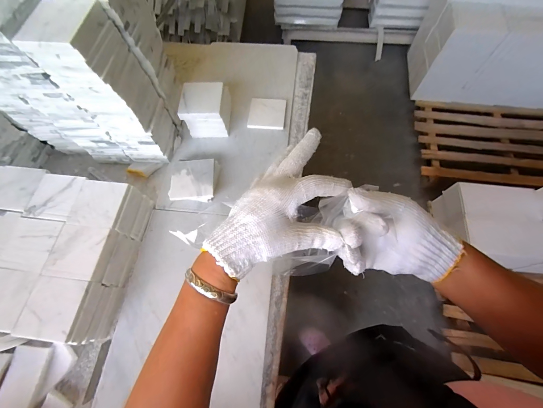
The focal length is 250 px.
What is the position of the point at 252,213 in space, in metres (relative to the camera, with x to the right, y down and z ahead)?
(-0.019, 0.009, 0.243)

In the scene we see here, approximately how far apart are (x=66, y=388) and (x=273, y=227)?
0.543 m

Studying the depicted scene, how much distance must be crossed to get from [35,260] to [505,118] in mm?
2338

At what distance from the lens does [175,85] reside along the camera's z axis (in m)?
0.630

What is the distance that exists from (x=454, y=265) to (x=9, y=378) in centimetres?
73.5

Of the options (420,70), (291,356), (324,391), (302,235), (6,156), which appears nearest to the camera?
(302,235)

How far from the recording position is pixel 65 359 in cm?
47.1

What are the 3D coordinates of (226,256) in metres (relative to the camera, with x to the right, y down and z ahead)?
(-0.042, 0.049, 0.232)

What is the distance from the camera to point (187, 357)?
21.7 cm

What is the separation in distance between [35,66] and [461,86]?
6.319 feet

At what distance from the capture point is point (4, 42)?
36.8 cm

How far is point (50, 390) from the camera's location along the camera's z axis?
1.476 ft

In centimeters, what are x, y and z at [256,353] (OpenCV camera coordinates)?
(-2.9, 28.5, 47.6)

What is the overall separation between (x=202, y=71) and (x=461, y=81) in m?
1.550

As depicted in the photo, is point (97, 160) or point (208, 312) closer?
point (208, 312)

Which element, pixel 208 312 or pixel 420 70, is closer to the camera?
pixel 208 312

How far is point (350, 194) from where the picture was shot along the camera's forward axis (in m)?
0.257

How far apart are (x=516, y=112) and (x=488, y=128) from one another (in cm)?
27.0

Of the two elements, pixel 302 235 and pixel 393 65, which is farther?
pixel 393 65

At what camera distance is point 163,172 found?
63.7 centimetres

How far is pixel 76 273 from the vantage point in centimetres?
45.9

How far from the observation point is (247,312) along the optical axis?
508 mm

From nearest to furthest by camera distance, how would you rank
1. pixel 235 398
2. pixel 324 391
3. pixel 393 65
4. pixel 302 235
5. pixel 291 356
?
pixel 302 235 → pixel 324 391 → pixel 235 398 → pixel 291 356 → pixel 393 65
